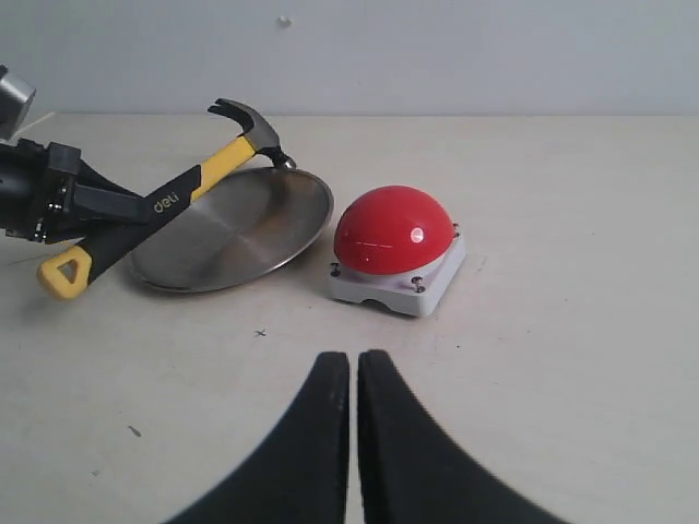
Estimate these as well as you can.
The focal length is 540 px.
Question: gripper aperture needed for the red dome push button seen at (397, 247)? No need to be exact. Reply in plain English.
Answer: The red dome push button seen at (397, 247): about 10 centimeters.

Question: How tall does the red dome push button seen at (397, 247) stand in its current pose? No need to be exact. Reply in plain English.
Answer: It's 7 centimeters tall.

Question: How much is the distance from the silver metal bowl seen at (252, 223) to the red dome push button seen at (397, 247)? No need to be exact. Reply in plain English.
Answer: 22 centimeters or so.

